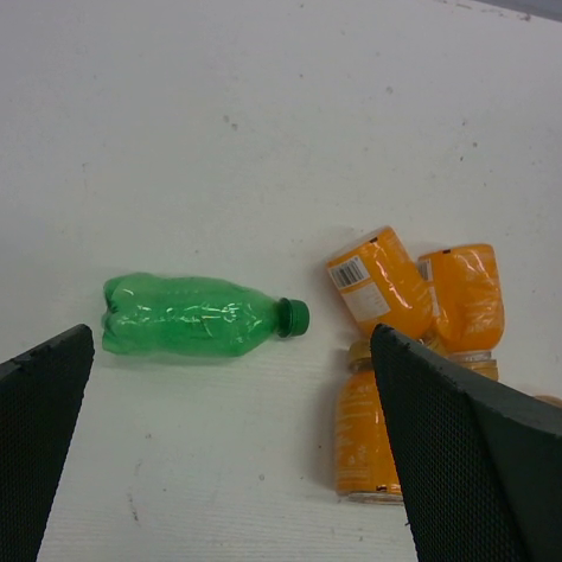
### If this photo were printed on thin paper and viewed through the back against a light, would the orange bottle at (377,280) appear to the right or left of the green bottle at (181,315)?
Left.

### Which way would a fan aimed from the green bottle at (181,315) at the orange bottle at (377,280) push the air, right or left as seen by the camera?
Right.

